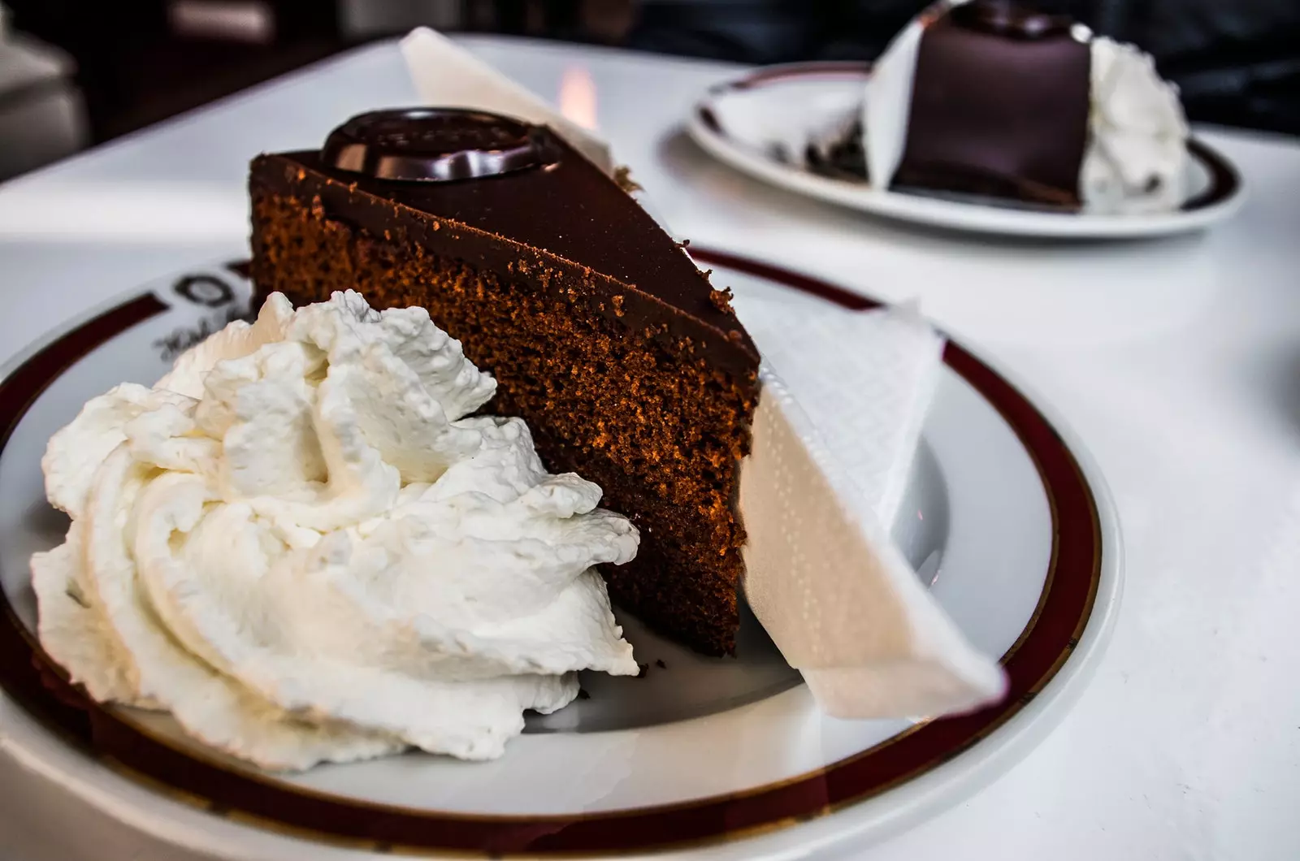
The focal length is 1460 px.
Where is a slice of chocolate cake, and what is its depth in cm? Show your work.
Location: (543, 320)
Edges: (344, 125), (741, 531)
Apparent size = √((741 - 344)² + (531 - 125)²) = 568 px
True size ≈ 9.8 cm
Depth = focal length · true size / apparent size = 1460 · 9.8 / 568 = 25.2 cm
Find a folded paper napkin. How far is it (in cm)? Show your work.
Location: (808, 469)
Edges: (433, 32), (964, 704)
Apparent size = √((964 - 433)² + (704 - 32)²) = 856 px
True size ≈ 12.5 cm
Depth = focal length · true size / apparent size = 1460 · 12.5 / 856 = 21.3 cm
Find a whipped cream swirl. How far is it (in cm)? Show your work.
Location: (322, 547)
Edges: (52, 499), (604, 588)
Apparent size = √((604 - 52)² + (588 - 499)²) = 559 px
True size ≈ 8.0 cm
Depth = focal length · true size / apparent size = 1460 · 8.0 / 559 = 20.9 cm
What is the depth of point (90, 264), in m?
0.32
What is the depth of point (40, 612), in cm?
20.2
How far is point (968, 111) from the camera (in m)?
0.37
